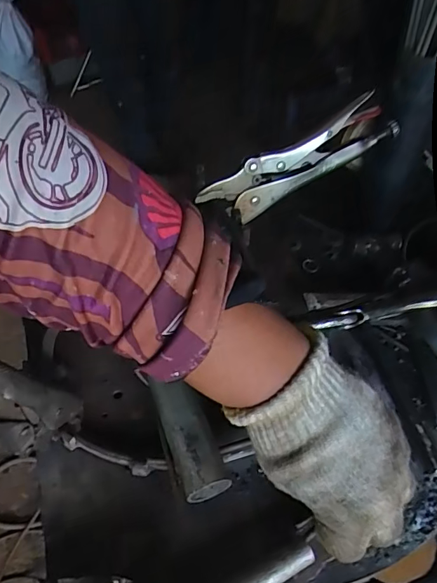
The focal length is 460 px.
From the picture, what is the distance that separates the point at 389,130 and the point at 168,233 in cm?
28.9

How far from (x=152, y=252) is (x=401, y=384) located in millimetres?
316

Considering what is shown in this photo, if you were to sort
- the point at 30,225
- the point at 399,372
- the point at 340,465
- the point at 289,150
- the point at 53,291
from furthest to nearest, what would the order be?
the point at 399,372 → the point at 289,150 → the point at 340,465 → the point at 53,291 → the point at 30,225

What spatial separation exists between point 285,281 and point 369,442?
0.249 metres

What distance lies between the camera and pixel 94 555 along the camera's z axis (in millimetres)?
319

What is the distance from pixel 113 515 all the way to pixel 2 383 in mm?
147

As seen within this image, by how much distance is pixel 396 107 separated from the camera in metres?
0.427

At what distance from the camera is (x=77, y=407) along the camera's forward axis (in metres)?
0.340

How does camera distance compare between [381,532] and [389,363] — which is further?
[389,363]

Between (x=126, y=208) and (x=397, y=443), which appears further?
(x=397, y=443)

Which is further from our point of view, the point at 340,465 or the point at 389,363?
the point at 389,363

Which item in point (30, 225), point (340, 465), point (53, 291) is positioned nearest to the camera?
point (30, 225)

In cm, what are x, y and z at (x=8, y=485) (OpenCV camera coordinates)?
(-52.7, 48.8, 116.7)

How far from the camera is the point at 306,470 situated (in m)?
0.260

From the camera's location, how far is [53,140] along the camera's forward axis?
0.582ft

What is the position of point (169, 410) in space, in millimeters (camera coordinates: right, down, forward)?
(-36, 86, 337)

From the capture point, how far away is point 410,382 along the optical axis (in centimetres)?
43.1

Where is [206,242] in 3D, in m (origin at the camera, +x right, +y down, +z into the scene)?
(-0.006, -0.023, 0.218)

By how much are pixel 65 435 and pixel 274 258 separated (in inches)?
11.07

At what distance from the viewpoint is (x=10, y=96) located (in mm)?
171

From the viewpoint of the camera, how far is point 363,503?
0.848 feet

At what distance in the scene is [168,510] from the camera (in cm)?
33.4

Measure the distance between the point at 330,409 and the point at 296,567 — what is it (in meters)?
0.122
